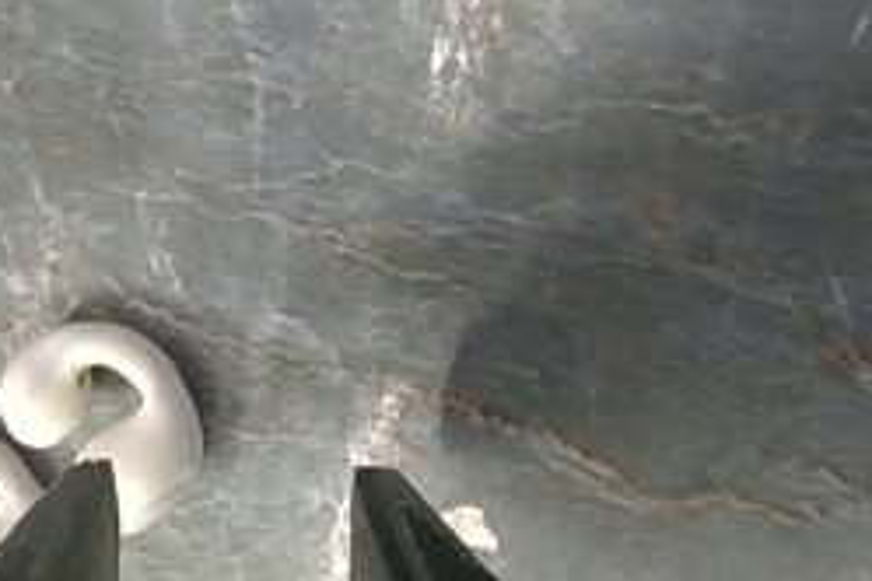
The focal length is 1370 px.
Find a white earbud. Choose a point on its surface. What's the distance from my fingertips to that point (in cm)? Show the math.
Where the fingertips would meet: at (234, 499), depth ≈ 14.9 cm
White earbud: at (155, 453), depth ≈ 16.7 cm
Forward = object depth − fingertip depth = 16.7 − 14.9 = 1.8 cm
Right of the fingertips ≈ -1.0 cm
Down from the fingertips ≈ -0.3 cm
Total distance = √(forward² + right² + down²) = √(1.8² + (-1.0)² + (-0.3)²) = 2.1 cm
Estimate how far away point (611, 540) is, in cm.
14.7
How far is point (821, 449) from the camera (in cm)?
12.9
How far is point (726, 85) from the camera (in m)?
0.118
